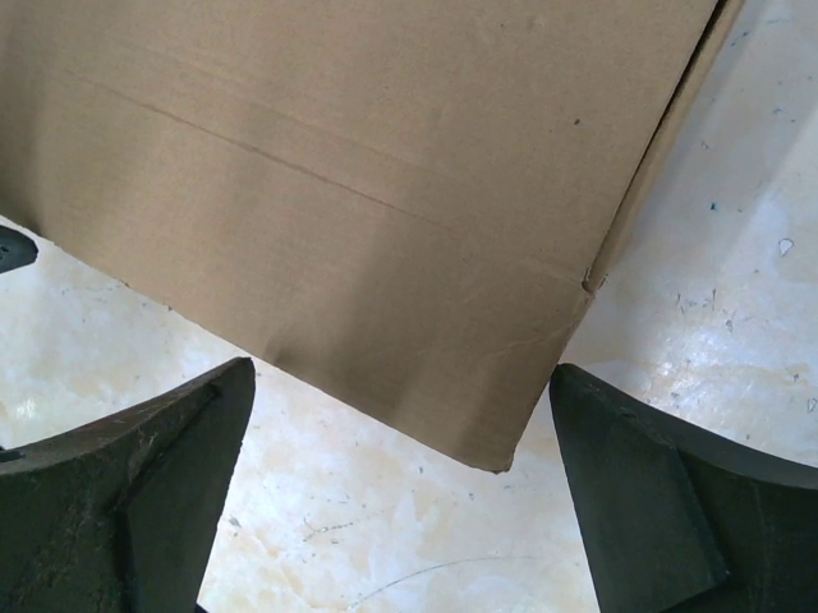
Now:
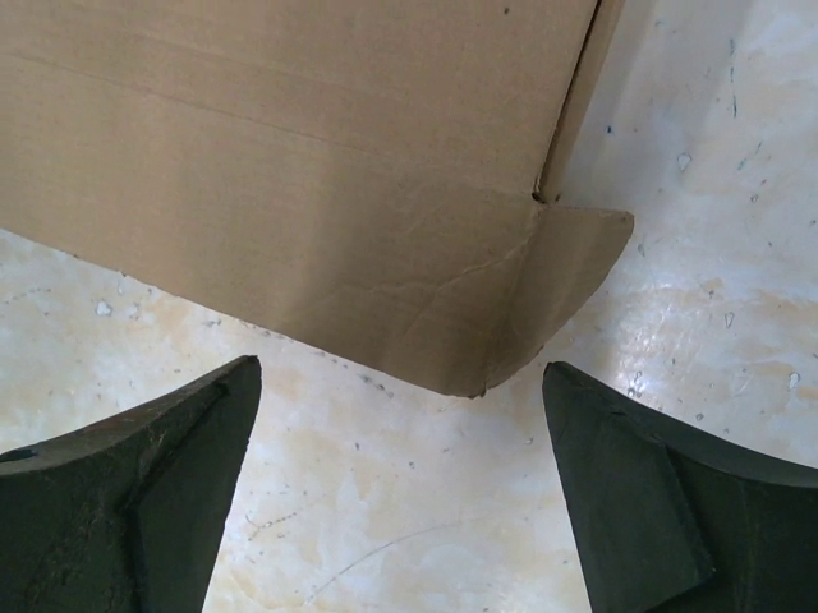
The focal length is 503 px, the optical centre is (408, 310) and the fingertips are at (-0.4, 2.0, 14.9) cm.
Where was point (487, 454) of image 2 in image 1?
[547, 497]
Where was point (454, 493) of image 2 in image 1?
[509, 529]
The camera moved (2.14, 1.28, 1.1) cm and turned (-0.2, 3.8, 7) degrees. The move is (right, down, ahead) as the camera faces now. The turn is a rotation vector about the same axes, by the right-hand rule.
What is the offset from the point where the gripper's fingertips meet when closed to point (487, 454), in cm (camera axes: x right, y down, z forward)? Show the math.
Same point in image 1: (547, 497)
Lens distortion: small
Without the rotation = (547, 497) rotated by (0.2, -3.8, -7) degrees = (533, 476)
Parallax in x = 533 - 487 = 46 px
Pixels from centre = 533 - 408 = 125 px
Depth = (focal length · move right - pixels from centre · move ahead) / parallax = (503 · 2.14 - 125 · 1.1) / 46 = (1076.42 - 137.5) / 46 = 938.92 / 46 = 20.4 cm
Right of the camera = (x - centre x) · depth / focal length = (487 - 408) · 20.4 / 503 = 3.2 cm
Down from the camera = (y - centre y) · depth / focal length = (454 - 310) · 20.4 / 503 = 5.8 cm
Offset = (right, down, depth) - fingertips = (3.2, 5.8, 20.4) - (-0.4, 2.0, 14.9) = (3.6, 3.8, 5.5) cm
Between the fingers? no
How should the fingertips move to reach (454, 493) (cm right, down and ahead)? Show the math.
Same point in image 1: (509, 529)
Lens distortion: small
Without the rotation = (509, 529) rotated by (0.2, -3.8, -7) degrees = (500, 512)
Parallax in x = 500 - 454 = 46 px
Pixels from centre = 500 - 408 = 92 px
Depth = (focal length · move right - pixels from centre · move ahead) / parallax = (503 · 2.14 - 92 · 1.1) / 46 = (1076.42 - 101.2) / 46 = 975.22 / 46 = 21.2 cm
Right of the camera = (x - centre x) · depth / focal length = (454 - 408) · 21.2 / 503 = 1.9 cm
Down from the camera = (y - centre y) · depth / focal length = (493 - 310) · 21.2 / 503 = 7.7 cm
Offset = (right, down, depth) - fingertips = (1.9, 7.7, 21.2) - (-0.4, 2.0, 14.9) = (2.3, 5.7, 6.3) cm
Between the fingers? no
